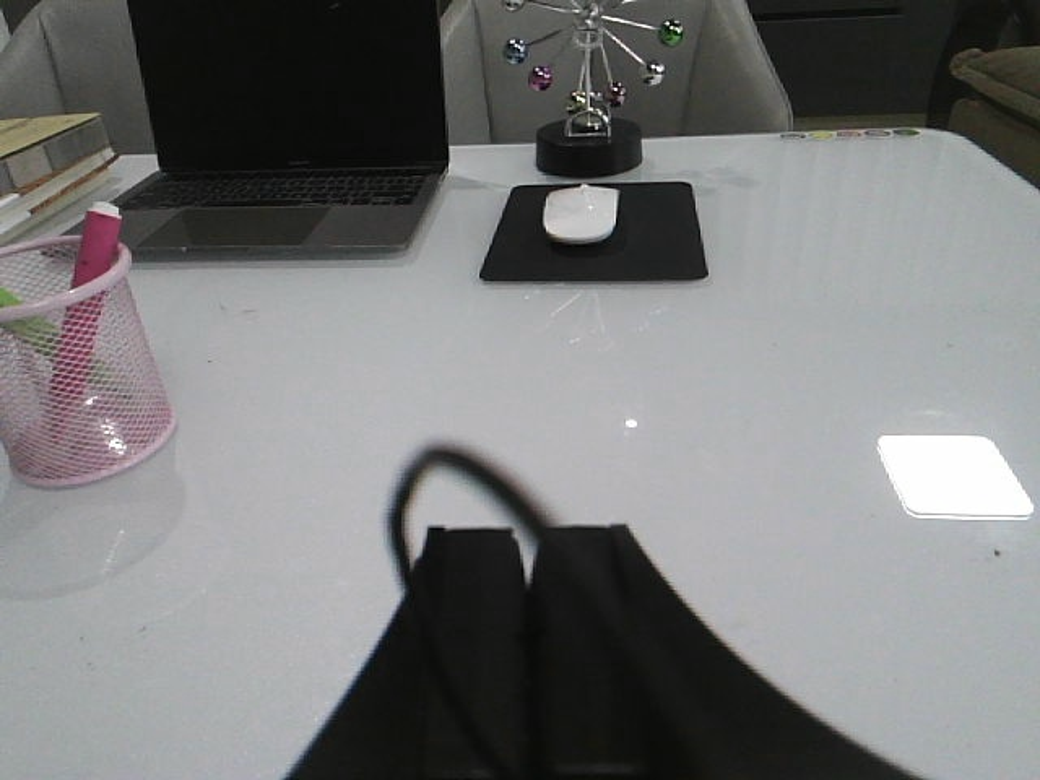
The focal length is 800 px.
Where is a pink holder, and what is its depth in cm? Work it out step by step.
Pixel: (85, 407)
Edge pixels: (51, 239), (97, 479)
Apparent size = √((97 - 51)² + (479 - 239)²) = 244 px
Physical size ≈ 13.0 cm
Distance = focal length · physical size / apparent size = 800 · 13.0 / 244 = 42.6 cm
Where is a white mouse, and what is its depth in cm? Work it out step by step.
Pixel: (579, 215)
Edge pixels: (543, 213), (615, 213)
Apparent size = 615 - 543 = 72 px
Physical size ≈ 5.6 cm
Distance = focal length · physical size / apparent size = 800 · 5.6 / 72 = 62.2 cm
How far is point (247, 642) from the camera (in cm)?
31.3
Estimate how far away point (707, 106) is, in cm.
96.1
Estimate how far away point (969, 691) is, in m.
0.277
